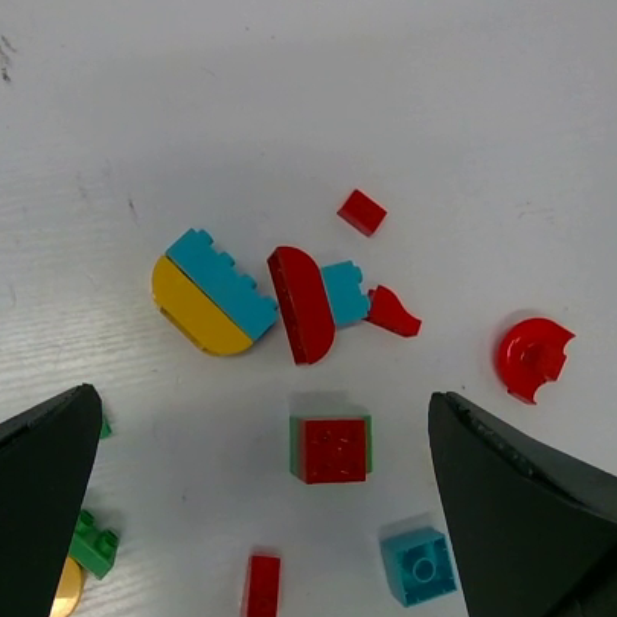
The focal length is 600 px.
Side of the red half-round @ [300, 303] with respect to the end effector: left or right? Right.
What is the separation between the fingertips and the yellow-and-blue half-round @ [209, 293] in metres? About 0.159 meters.
Is the red-on-green square brick @ [329, 448] at a distance of less than 0.34 meters from the tips of the gripper fingers? Yes.
Tell me the sideways offset of the blue brick @ [418, 564] relative to the end effector. In metres, please. 0.078 meters right.
The gripper tips — how far from the small red brick @ [261, 585] in metres? About 0.202 meters.
